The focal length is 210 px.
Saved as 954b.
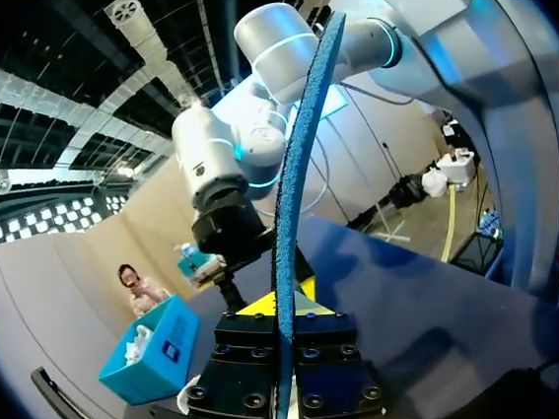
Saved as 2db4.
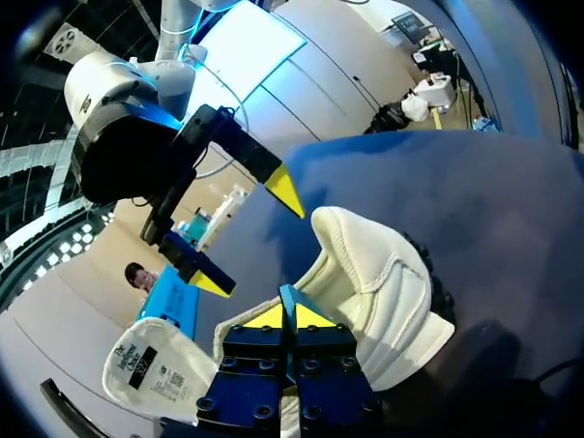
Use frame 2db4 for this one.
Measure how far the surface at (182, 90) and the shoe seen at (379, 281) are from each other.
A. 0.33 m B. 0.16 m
A
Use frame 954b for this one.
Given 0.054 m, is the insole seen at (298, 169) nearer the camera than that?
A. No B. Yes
A
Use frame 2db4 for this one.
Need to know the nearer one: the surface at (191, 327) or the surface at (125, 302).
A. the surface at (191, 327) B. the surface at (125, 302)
A
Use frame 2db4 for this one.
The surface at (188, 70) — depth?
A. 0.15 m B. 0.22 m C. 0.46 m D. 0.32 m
B
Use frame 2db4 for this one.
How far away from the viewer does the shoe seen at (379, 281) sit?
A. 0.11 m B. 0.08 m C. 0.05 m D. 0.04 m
B
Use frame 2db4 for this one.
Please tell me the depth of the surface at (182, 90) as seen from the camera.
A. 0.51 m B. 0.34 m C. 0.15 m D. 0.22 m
D
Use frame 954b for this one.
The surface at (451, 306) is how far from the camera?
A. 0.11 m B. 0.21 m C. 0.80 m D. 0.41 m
B
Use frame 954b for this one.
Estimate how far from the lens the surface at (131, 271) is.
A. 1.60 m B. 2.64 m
A
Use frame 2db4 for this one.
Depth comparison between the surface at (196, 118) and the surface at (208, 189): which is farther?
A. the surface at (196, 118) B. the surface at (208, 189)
B
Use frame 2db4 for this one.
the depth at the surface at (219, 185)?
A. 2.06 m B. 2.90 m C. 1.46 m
A
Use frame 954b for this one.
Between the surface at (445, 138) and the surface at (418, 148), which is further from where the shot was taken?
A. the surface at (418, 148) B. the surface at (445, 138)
A
